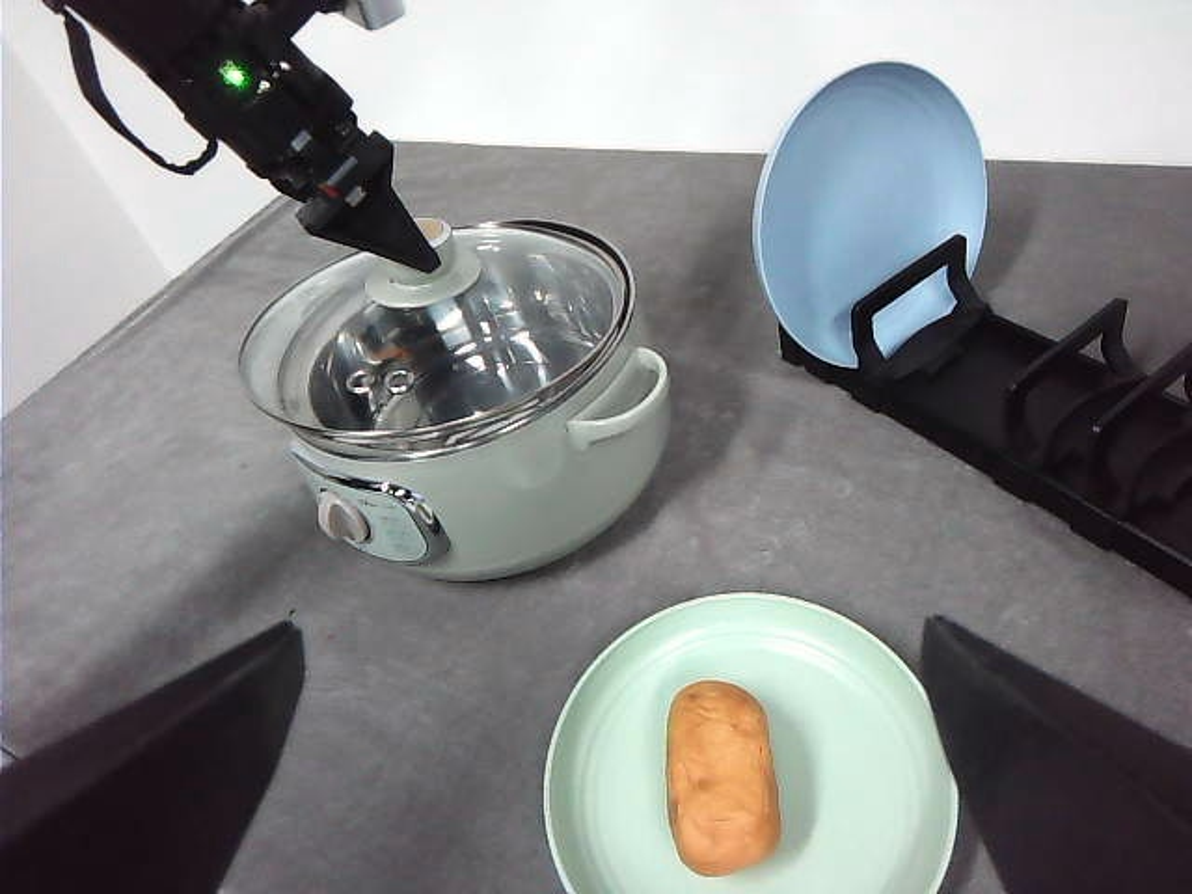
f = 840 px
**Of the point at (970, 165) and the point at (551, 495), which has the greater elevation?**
The point at (970, 165)

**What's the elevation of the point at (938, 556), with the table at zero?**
Roughly 0.0 cm

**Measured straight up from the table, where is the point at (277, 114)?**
Roughly 29.7 cm

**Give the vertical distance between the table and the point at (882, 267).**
Roughly 6.0 cm

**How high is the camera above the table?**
Roughly 43.8 cm

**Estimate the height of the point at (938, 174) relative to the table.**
Roughly 9.9 cm

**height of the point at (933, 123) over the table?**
Roughly 13.3 cm

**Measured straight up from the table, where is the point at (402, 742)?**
Roughly 0.0 cm

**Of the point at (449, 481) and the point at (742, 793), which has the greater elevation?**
The point at (449, 481)

